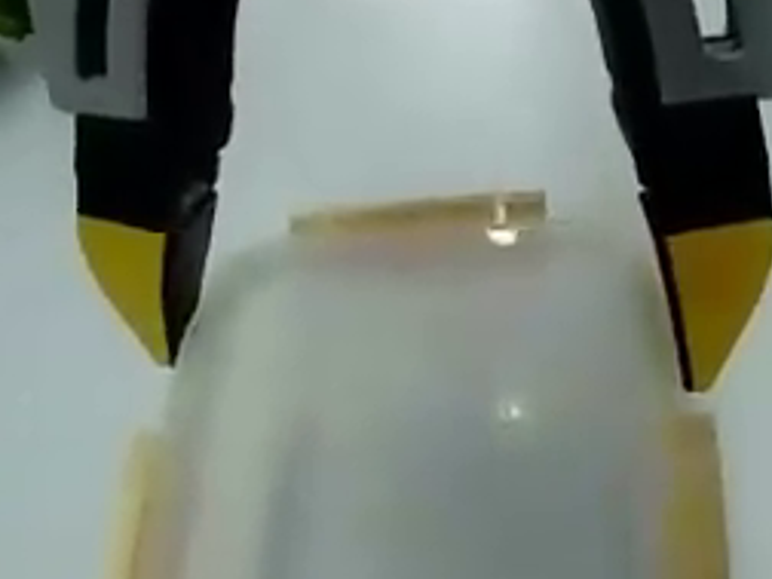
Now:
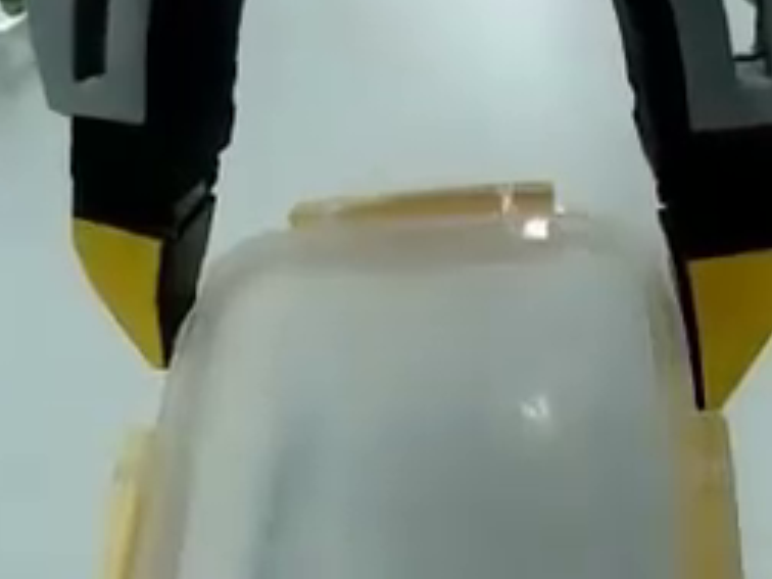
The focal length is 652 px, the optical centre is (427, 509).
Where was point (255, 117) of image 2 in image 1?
hidden
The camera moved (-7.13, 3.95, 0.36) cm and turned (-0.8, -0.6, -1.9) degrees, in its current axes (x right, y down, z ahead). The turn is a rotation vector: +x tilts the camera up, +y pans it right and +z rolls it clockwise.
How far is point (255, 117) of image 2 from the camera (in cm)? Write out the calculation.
In image 1: hidden, so can't triangulate
Depth ≈ 28.3 cm
